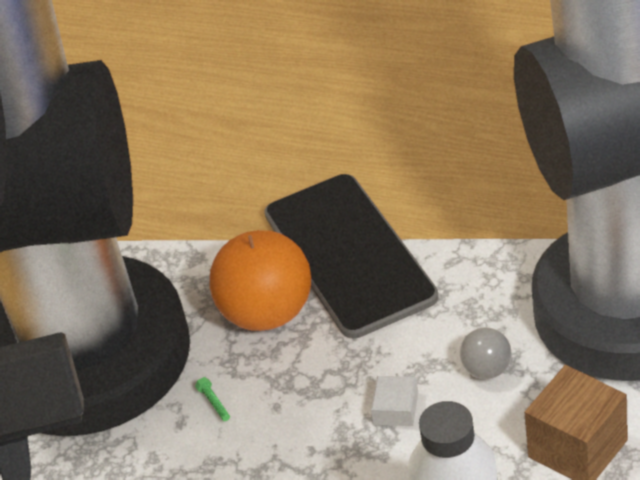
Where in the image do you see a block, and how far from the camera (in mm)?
(576, 425), 1028 mm

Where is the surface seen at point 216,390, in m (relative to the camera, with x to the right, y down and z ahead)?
(-0.070, 0.101, 1.148)

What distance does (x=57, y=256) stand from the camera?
106.1 centimetres

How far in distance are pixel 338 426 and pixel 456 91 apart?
0.34 metres

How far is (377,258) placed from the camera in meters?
1.21

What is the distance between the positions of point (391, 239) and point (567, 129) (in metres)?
0.27

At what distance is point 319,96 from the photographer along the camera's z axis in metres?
1.36

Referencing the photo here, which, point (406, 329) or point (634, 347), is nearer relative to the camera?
point (634, 347)

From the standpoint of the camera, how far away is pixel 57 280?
107.4cm

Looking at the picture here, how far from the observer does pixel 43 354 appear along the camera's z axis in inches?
32.57

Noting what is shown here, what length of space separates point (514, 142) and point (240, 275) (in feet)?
0.88

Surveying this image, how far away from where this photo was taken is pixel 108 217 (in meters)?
1.02

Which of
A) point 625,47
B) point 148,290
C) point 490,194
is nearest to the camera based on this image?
point 625,47

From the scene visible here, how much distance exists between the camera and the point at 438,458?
3.089 ft

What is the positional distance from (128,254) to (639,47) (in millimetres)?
454

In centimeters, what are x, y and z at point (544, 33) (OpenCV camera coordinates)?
(18.1, -16.7, 137.7)

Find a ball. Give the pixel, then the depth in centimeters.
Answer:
[485, 353], 109.9 centimeters

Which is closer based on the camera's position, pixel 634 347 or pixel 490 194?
pixel 634 347

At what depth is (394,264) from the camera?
1.20 m
